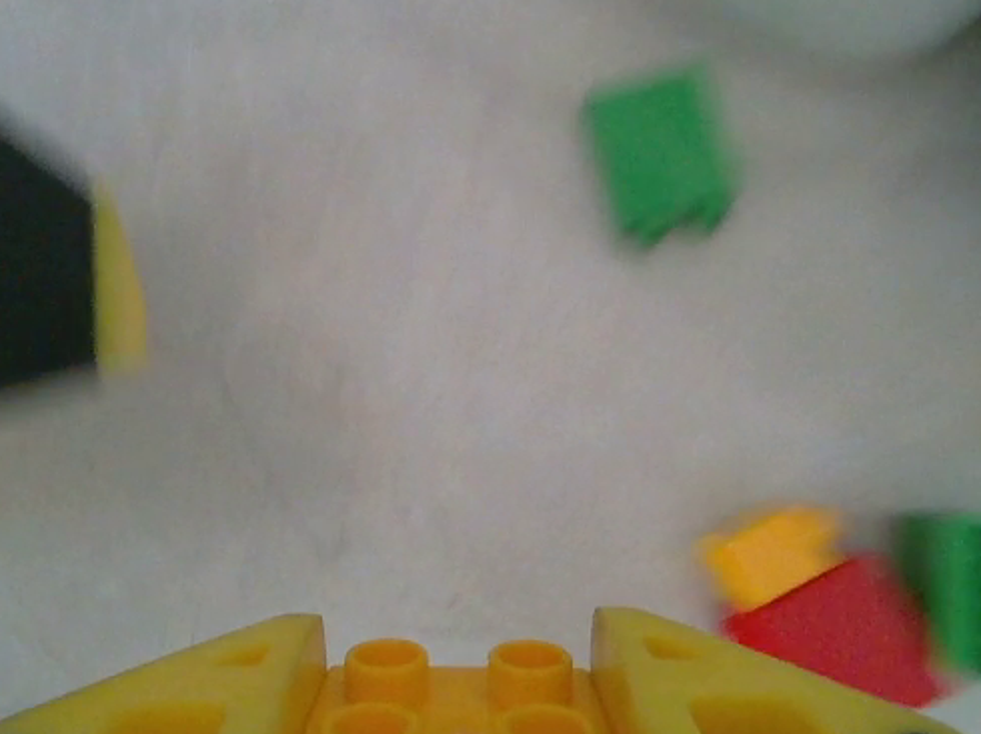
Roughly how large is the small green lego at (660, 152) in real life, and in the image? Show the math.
True size ~ 4.0 cm
Edge pixels: (642, 82), (680, 225)
Size in the image = sqrt((680 - 642)**2 + (225 - 82)**2) = 148 px
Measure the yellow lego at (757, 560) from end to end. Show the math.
True size ~ 3.0 cm
Edge pixels: (715, 581), (836, 523)
Size in the image = sqrt((836 - 715)**2 + (581 - 523)**2) = 134 px
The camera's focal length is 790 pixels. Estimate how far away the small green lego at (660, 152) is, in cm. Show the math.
Distance = focal length * true size / size in the image = 790 * 4.0 / 148 = 21.4 cm
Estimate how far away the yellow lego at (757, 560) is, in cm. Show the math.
Distance = focal length * true size / size in the image = 790 * 3.0 / 134 = 17.7 cm
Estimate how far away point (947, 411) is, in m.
0.197
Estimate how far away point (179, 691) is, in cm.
7.2
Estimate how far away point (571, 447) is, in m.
0.210
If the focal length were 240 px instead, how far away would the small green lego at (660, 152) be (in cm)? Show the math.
Distance = focal length * true size / size in the image = 240 * 4.0 / 148 = 6.5 cm
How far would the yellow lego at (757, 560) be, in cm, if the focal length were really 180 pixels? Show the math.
Distance = focal length * true size / size in the image = 180 * 3.0 / 134 = 4.0 cm
